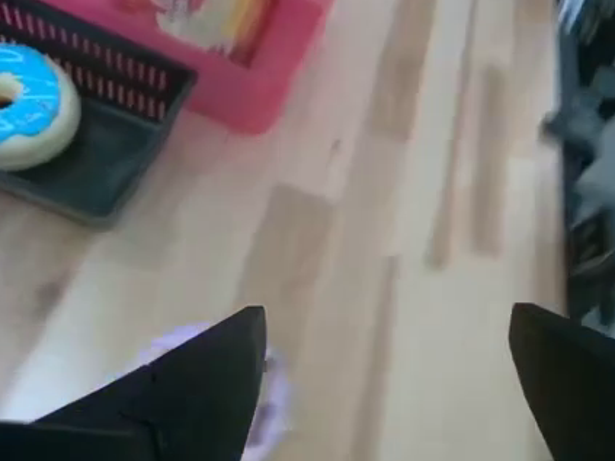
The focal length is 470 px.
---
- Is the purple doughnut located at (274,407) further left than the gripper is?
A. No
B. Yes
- B
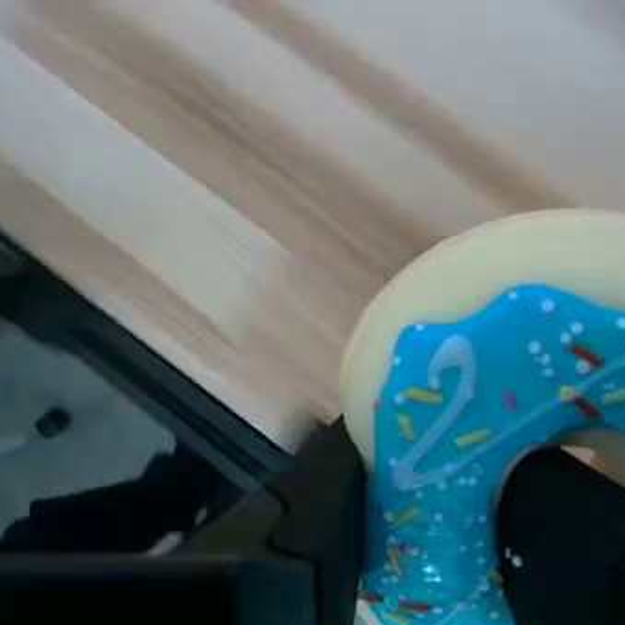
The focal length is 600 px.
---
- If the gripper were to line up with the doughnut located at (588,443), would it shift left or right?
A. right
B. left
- A
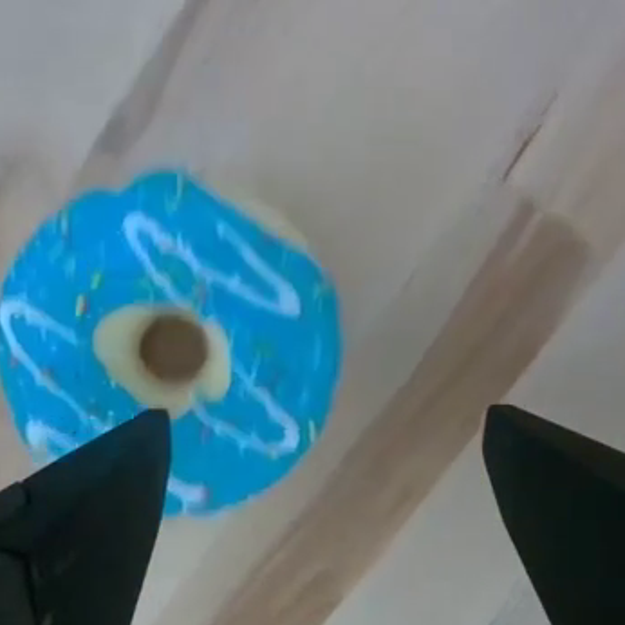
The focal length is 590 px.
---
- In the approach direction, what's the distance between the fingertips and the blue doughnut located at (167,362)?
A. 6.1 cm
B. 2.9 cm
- B
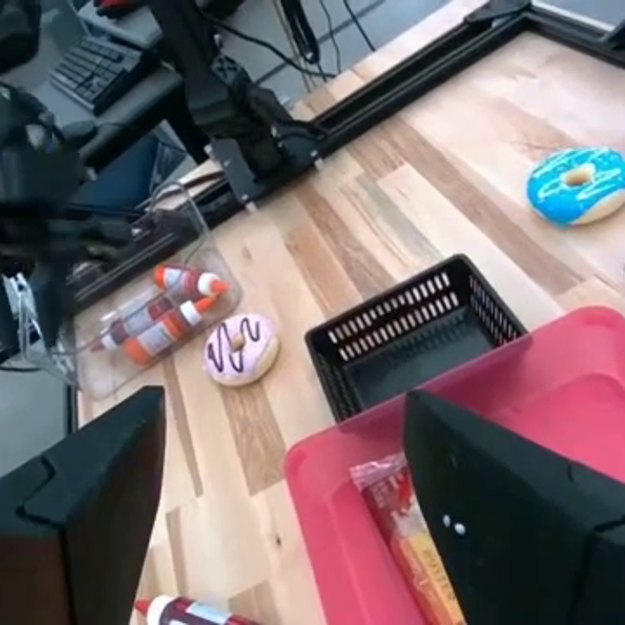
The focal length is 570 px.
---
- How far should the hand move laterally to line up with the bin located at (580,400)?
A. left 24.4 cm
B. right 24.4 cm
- B
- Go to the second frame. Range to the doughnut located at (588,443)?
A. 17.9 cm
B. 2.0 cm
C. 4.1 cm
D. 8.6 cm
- D
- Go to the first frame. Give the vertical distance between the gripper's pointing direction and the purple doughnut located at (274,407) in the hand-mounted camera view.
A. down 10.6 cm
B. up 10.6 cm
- A
